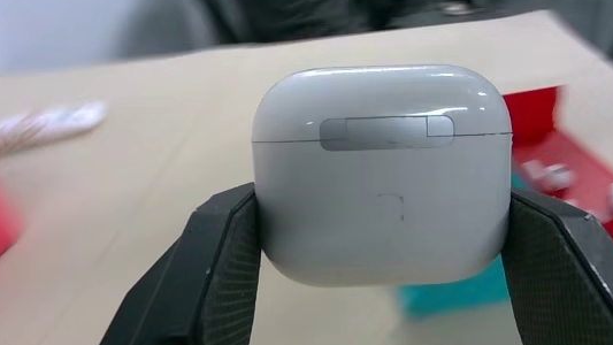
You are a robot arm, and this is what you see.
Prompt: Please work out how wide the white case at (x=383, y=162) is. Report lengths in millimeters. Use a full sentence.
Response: From the image, the width of the white case at (x=383, y=162) is estimated at 52 mm.

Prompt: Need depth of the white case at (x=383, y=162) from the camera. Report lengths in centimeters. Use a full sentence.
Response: The white case at (x=383, y=162) sits 8.8 cm from the camera.

